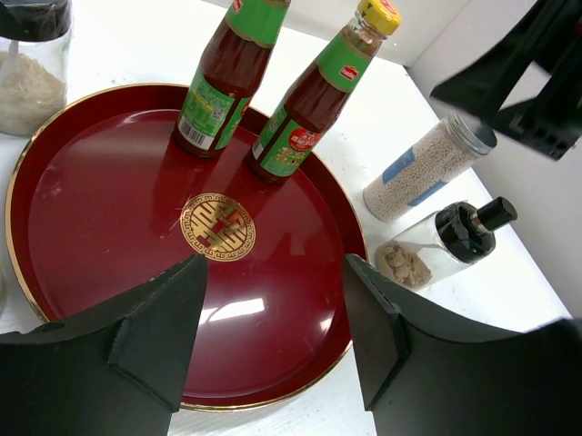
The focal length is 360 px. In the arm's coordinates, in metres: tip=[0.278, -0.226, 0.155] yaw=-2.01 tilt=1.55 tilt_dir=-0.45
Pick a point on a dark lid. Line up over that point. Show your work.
Dark lid: pixel (27, 20)
Going straight down, the gripper lands at: (178, 354)
Offset right in the image ≈ -0.145 m
Offset up in the image ≈ 0.143 m
Image right, in the arm's axes = (cos(yaw), sin(yaw)) = (cos(-2.01), sin(-2.01)) = (-0.425, -0.905)
Image up, in the arm's axes = (-sin(yaw), cos(yaw)) = (0.905, -0.425)
Move = offset right × image right + offset up × image up = -0.145 × (-0.425, -0.905) + 0.143 × (0.905, -0.425) = (0.191, 0.070) m
Target = tip + move = (0.278, -0.226) + (0.191, 0.070) = (0.469, -0.156) m
Distance to move = √(0.191² + 0.070²) = 0.203 m
Lined up before moving (within 0.02 m)? 0.203 ≥ 0.02, so no
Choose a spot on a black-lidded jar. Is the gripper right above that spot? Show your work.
Black-lidded jar: pixel (453, 238)
Going straight down, the gripper lands at: (178, 354)
Offset right in the image ≈ 0.208 m
Offset up in the image ≈ 0.111 m
Image right, in the arm's axes = (cos(yaw), sin(yaw)) = (cos(-2.01), sin(-2.01)) = (-0.425, -0.905)
Image up, in the arm's axes = (-sin(yaw), cos(yaw)) = (0.905, -0.425)
Move = offset right × image right + offset up × image up = 0.208 × (-0.425, -0.905) + 0.111 × (0.905, -0.425) = (0.012, -0.235) m
Target = tip + move = (0.278, -0.226) + (0.012, -0.235) = (0.290, -0.461) m
Distance to move = √(0.012² + (-0.235)²) = 0.235 m
Lined up (within 0.02 m)? 0.235 ≥ 0.02, so no
